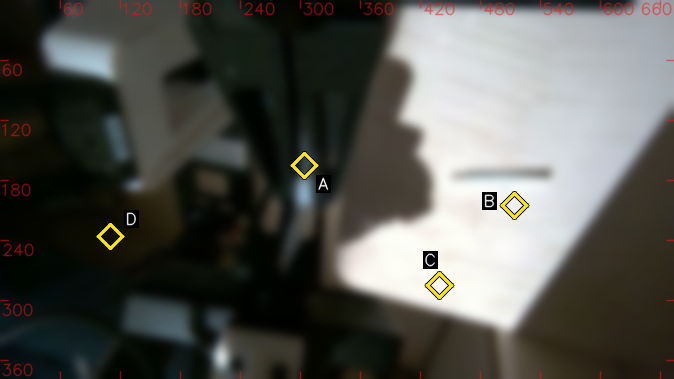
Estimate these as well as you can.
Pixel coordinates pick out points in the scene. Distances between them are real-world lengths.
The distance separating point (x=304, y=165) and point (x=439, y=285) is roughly 30.8 cm.
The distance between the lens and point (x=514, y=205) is 29.0 cm.
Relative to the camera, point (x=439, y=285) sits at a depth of 36.7 cm.
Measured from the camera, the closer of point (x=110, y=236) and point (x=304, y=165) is point (x=304, y=165).
